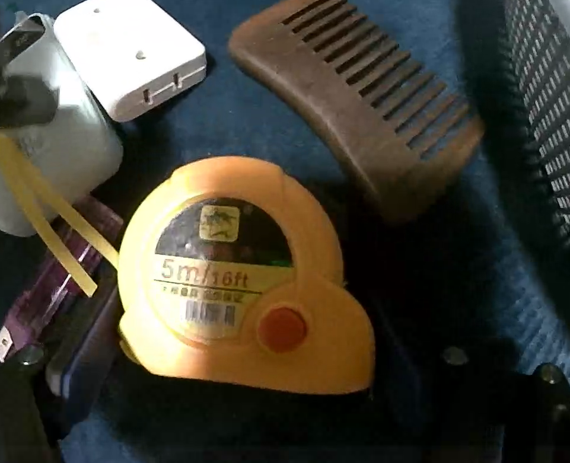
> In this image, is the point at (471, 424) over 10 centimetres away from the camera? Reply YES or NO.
NO
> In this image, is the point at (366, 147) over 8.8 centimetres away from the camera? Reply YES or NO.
YES
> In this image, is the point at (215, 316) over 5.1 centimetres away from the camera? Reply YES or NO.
YES
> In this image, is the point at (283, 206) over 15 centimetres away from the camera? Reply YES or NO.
NO
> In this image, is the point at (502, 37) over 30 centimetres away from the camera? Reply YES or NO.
NO
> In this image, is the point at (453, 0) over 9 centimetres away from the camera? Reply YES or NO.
YES
